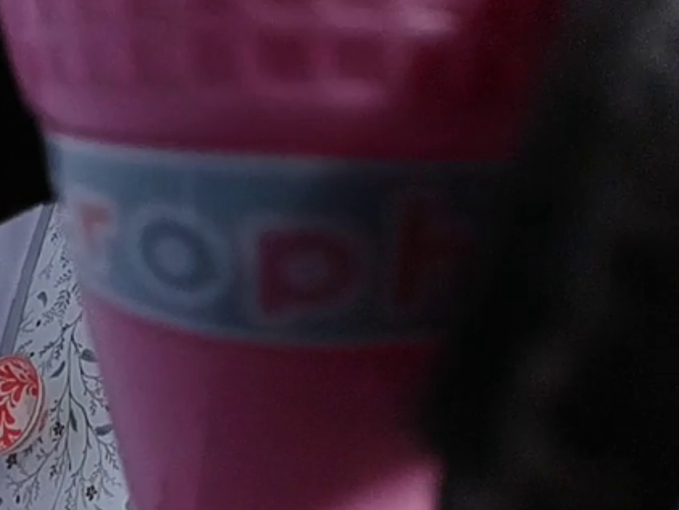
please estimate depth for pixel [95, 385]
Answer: ~54 centimetres
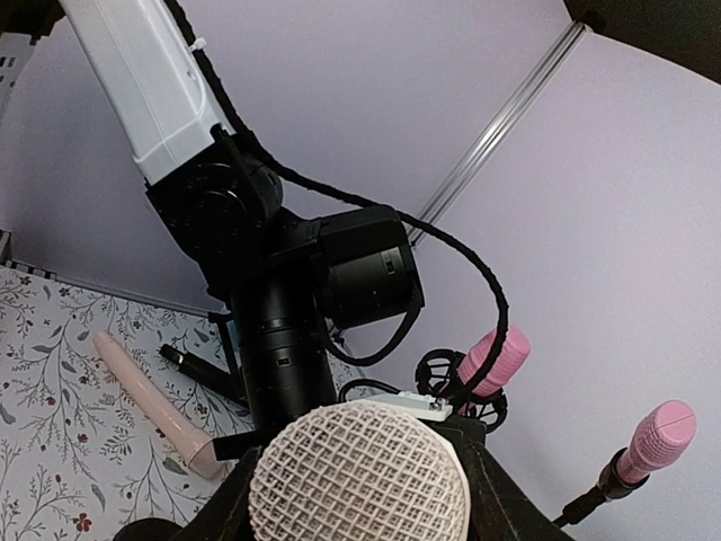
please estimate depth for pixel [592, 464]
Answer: ~49 centimetres
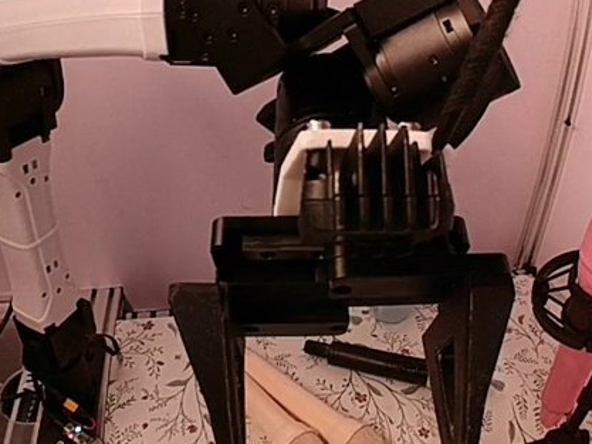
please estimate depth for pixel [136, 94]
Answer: ~61 centimetres
